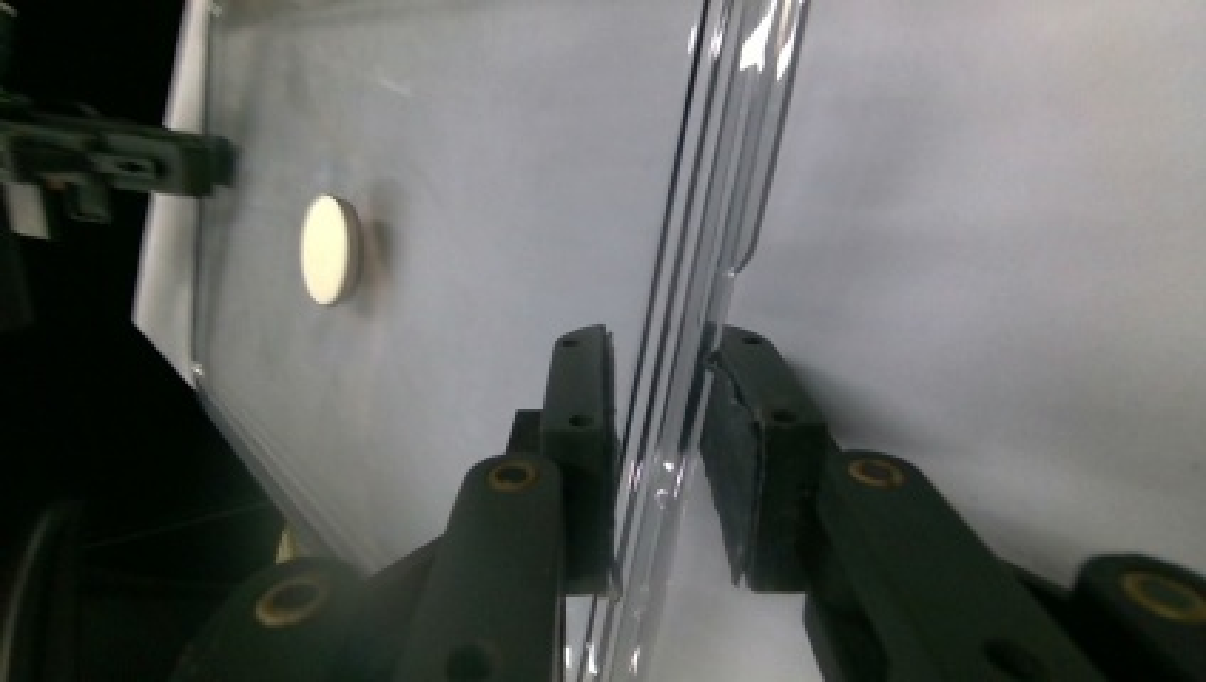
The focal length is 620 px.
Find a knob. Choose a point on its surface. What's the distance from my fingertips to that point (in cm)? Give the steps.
Where the fingertips would meet: pixel (650, 375), depth ≈ 11.2 cm
Knob: pixel (331, 248), depth ≈ 20.6 cm
Forward = object depth − fingertip depth = 20.6 − 11.2 = 9.4 cm
Right of the fingertips ≈ -9.9 cm
Down from the fingertips ≈ -3.7 cm
Distance = √(forward² + right² + down²) = √(9.4² + (-9.9)² + (-3.7)²) = 14.1 cm
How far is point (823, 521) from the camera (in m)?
0.07
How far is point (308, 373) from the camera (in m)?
0.24
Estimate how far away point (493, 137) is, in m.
0.16
